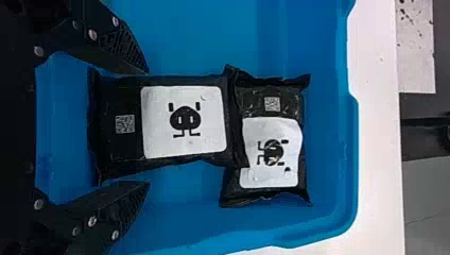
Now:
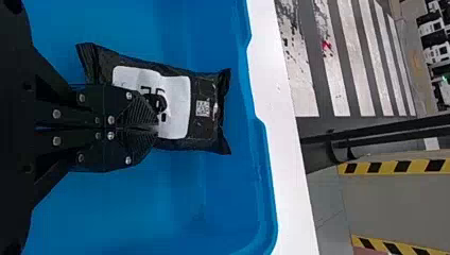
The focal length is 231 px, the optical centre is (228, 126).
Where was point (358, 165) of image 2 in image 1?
out of view
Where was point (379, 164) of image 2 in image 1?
out of view
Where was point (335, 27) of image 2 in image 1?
out of view
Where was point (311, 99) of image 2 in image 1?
[427, 70]
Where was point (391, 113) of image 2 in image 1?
out of view
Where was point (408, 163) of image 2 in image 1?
out of view
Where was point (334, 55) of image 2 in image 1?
out of view
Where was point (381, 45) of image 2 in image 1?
out of view
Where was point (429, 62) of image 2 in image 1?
out of view
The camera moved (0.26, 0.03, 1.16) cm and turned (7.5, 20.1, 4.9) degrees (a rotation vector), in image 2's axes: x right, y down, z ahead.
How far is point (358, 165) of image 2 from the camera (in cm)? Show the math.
Match in image 1: out of view, so can't triangulate
Estimated depth ≈ 195.1 cm
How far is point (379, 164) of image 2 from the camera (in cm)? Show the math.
Match in image 1: out of view, so can't triangulate
Estimated depth ≈ 183.4 cm
